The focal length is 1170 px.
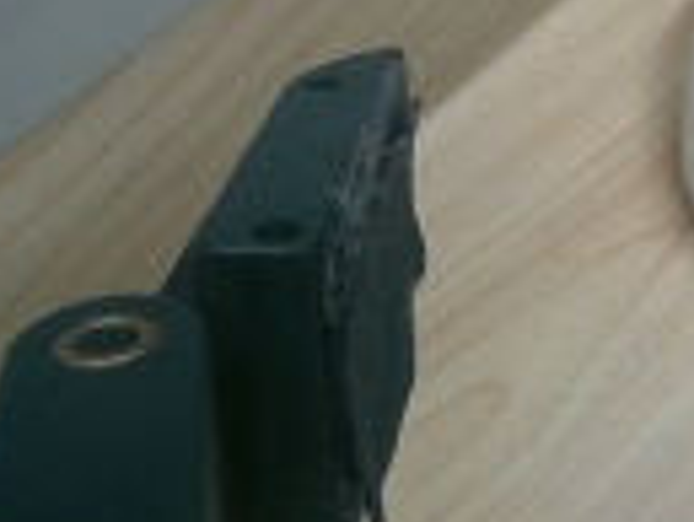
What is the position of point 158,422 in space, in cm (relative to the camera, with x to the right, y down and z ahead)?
(-1.0, 0.9, 7.1)

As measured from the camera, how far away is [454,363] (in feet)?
0.710

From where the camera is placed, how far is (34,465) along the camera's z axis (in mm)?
69

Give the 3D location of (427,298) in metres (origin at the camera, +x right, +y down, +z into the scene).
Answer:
(0.016, 0.007, 0.218)

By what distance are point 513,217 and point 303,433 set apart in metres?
0.143

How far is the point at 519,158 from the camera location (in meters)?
0.224

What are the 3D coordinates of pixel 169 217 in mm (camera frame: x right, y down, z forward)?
(-31, -8, 220)

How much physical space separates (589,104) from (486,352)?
0.054 metres

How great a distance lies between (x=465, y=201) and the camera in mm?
222

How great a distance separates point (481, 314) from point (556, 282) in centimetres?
1.6

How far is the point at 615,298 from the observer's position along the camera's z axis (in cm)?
21.9

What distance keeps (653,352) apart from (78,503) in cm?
16.8

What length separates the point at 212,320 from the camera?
0.270ft

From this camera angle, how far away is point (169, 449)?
0.225ft

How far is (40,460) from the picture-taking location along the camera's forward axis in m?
0.069

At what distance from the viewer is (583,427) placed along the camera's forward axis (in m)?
0.214
